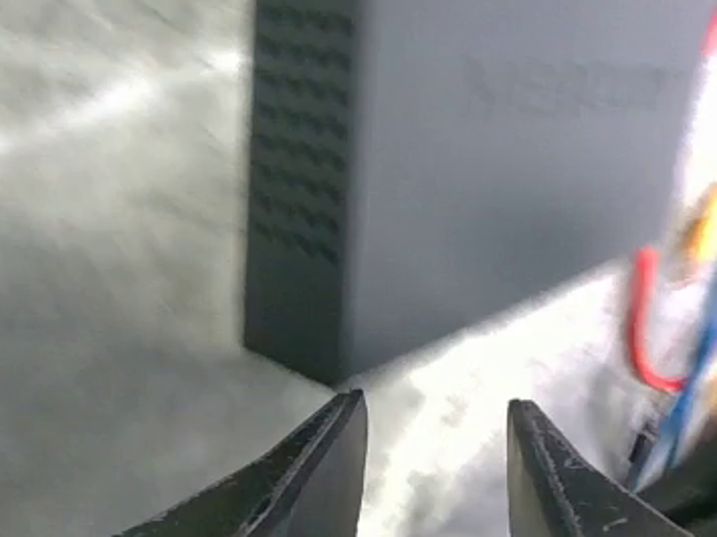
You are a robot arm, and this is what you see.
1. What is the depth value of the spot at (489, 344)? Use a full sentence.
The z-distance from the camera to the spot at (489, 344) is 22.7 centimetres.
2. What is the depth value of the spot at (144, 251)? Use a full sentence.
The z-distance from the camera to the spot at (144, 251) is 12.8 centimetres.
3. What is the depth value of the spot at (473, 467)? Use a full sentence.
The z-distance from the camera to the spot at (473, 467) is 24.1 centimetres.
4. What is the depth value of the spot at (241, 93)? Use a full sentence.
The z-distance from the camera to the spot at (241, 93) is 13.4 centimetres.
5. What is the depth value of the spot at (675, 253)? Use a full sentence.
The z-distance from the camera to the spot at (675, 253) is 34.4 centimetres.
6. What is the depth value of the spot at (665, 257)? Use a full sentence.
The z-distance from the camera to the spot at (665, 257) is 33.5 centimetres.
